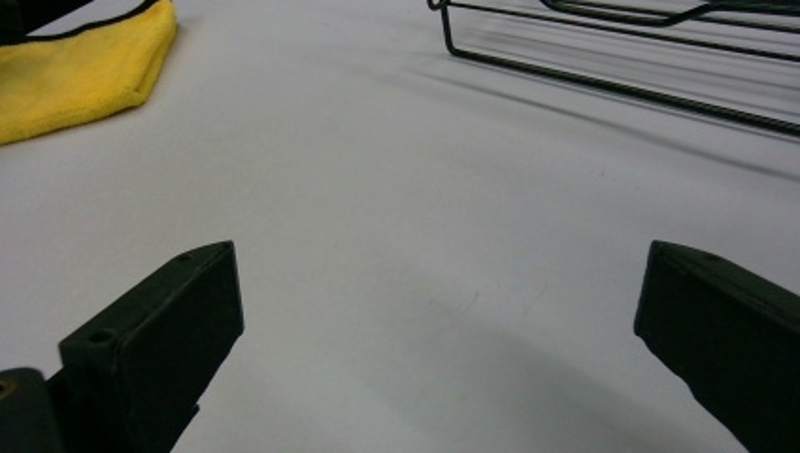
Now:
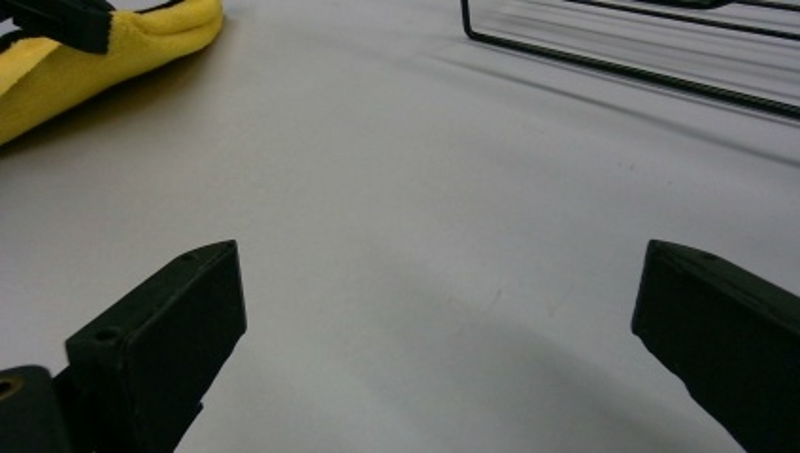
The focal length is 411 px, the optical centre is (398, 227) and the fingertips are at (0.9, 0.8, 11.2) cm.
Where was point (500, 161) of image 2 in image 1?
[481, 170]
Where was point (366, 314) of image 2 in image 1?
[353, 316]
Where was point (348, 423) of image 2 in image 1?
[337, 422]
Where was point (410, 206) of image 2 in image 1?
[393, 213]
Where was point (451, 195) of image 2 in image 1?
[433, 202]
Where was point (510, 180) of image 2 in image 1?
[490, 187]
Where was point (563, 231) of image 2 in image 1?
[539, 235]
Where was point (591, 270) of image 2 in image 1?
[565, 272]
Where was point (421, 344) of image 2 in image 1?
[405, 344]
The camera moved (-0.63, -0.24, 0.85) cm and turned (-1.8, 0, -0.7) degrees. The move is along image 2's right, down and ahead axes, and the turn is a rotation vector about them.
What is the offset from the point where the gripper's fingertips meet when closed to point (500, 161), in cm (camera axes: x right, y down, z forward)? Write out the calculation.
Same point in image 1: (481, 170)
Lens distortion: small
Without the rotation = (481, 170) rotated by (1.8, 0, 0.7) degrees = (482, 158)
Disparity in x = 482 − 500 = -18 px
Pixels from centre = 482 − 398 = 84 px
Depth = (focal length × move right − pixels from centre × move ahead) ÷ disparity = (411 × (-0.63) − 84 × 0.85) ÷ (-18) = (-258.93 − 71.4) ÷ (-18) = -330.33 ÷ (-18) = 18.4 cm
Right of the camera = (x − centre x) × depth ÷ focal length = (500 − 398) × 18.4 ÷ 411 = 4.6 cm
Down from the camera = (y − centre y) × depth ÷ focal length = (161 − 227) × 18.4 ÷ 411 = -3.0 cm
Offset = (right, down, depth) − fingertips = (4.6, -3.0, 18.4) − (0.9, 0.8, 11.2) = (3.7, -3.8, 7.2) cm
Between the fingers? no
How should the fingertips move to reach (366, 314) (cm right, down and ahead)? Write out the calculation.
Same point in image 1: (353, 316)
Lens distortion: small
Without the rotation = (353, 316) rotated by (1.8, 0, 0.7) degrees = (352, 302)
Disparity in x = 352 − 366 = -14 px
Pixels from centre = 352 − 398 = -46 px
Depth = (focal length × move right − pixels from centre × move ahead) ÷ disparity = (411 × (-0.63) − (-46) × 0.85) ÷ (-14) = (-258.93 − (-39.1)) ÷ (-14) = -219.83 ÷ (-14) = 15.7 cm
Right of the camera = (x − centre x) × depth ÷ focal length = (366 − 398) × 15.7 ÷ 411 = -1.2 cm
Down from the camera = (y − centre y) × depth ÷ focal length = (314 − 227) × 15.7 ÷ 411 = 3.3 cm
Offset = (right, down, depth) − fingertips = (-1.2, 3.3, 15.7) − (0.9, 0.8, 11.2) = (-2.1, 2.5, 4.5) cm
Between the fingers? no
